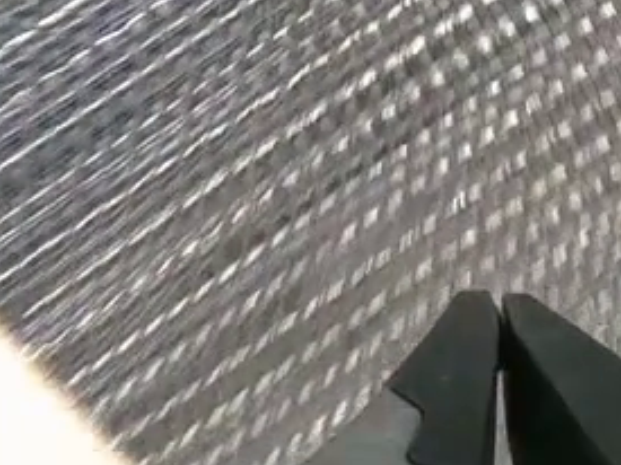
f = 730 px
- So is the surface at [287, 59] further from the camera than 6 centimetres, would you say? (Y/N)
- Y
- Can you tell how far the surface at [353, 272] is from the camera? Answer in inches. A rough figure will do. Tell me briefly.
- The surface at [353, 272] is at a depth of 6 inches.
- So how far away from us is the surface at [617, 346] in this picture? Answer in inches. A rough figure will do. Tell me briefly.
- The camera sees the surface at [617, 346] at a depth of 6 inches.
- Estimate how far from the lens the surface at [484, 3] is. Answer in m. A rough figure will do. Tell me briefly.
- The distance from the camera to the surface at [484, 3] is 0.13 metres.
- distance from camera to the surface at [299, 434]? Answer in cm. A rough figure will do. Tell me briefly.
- The camera sees the surface at [299, 434] at a depth of 15 centimetres.
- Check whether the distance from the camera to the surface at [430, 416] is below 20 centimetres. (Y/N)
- Y
